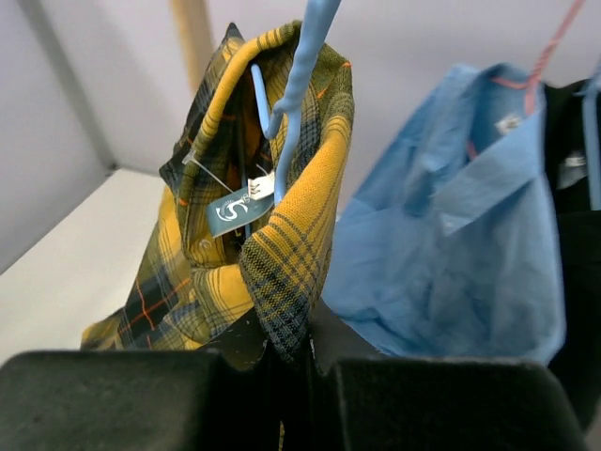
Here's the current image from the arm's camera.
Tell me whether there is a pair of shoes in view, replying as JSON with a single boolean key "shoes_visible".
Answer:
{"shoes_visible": false}
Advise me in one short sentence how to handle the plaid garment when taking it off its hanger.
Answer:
Support the fabric and ease the hanger out through the collar gently so the neckline doesn't stretch.
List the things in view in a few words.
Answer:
Yellow plaid garment, light-blue garment, black garment, hangers, gripper
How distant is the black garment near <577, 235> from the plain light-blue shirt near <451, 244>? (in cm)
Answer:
18.4 cm
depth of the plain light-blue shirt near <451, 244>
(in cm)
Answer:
47.0 cm
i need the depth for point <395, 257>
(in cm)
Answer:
71.5 cm
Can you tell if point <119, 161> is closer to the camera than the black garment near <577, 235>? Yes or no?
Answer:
no
